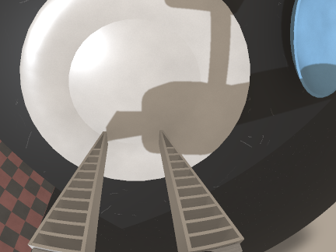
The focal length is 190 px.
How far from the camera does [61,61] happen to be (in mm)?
120

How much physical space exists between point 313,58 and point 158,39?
0.553ft

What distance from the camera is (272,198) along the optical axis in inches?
67.12

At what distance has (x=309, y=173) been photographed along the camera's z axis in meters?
1.644

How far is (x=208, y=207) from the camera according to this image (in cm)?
9.7

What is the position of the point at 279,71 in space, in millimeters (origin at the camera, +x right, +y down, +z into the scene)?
(113, -50, 161)

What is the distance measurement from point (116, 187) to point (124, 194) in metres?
0.016

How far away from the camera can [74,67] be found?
0.419 feet

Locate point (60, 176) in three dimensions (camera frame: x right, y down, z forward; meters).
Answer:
(-0.123, 0.063, 0.192)

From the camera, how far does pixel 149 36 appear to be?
0.125 meters

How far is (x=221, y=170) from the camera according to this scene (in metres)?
0.219

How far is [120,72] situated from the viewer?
5.36 inches

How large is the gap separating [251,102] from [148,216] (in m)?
0.203

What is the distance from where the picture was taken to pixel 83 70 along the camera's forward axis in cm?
13.0

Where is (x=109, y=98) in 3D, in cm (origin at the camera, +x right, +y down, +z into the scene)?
(-4.7, -2.2, 14.6)
